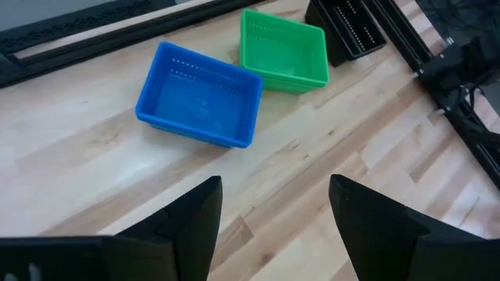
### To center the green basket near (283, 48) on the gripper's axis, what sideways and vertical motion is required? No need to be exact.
Right by 5 cm, then up by 6 cm.

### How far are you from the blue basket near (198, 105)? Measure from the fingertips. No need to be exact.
32 cm.

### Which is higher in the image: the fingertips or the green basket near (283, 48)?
The green basket near (283, 48).

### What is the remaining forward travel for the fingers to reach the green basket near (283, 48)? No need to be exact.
43 cm.

